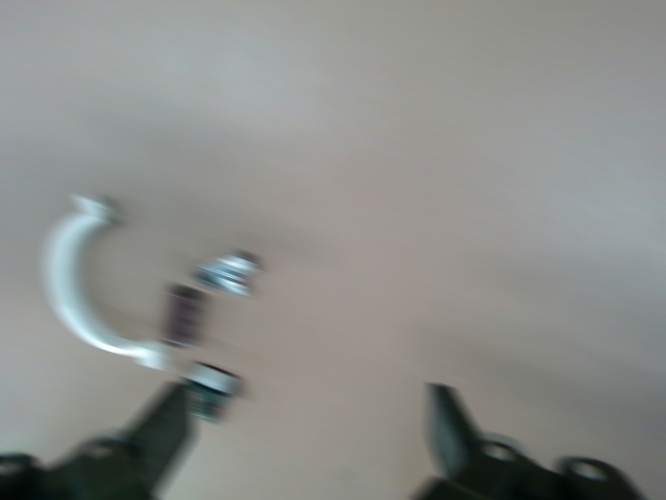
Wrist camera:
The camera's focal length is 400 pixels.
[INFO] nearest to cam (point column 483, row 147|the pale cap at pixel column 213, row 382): Point column 483, row 147.
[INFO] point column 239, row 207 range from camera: 16.2 inches.
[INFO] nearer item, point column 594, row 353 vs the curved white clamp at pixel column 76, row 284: Point column 594, row 353.
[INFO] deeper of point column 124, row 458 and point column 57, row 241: Point column 57, row 241.
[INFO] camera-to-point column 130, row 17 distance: 15.5 inches.
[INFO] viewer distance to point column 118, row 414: 19.7 inches.
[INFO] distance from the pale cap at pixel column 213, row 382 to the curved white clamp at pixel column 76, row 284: 8.1 inches.
